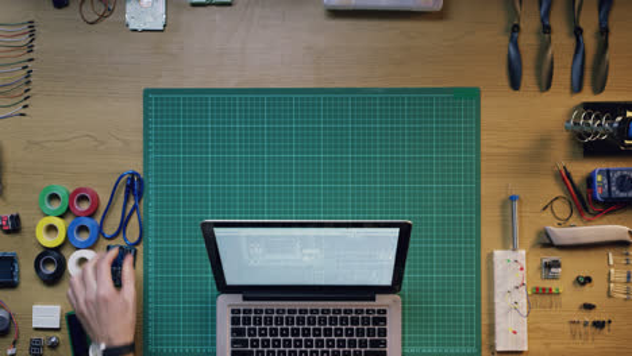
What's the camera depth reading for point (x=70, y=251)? About 34.4 in.
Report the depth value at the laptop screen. About 30.3 in.
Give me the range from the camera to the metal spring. About 33.6 in.
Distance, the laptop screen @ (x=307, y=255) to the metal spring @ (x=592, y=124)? About 22.0 in.
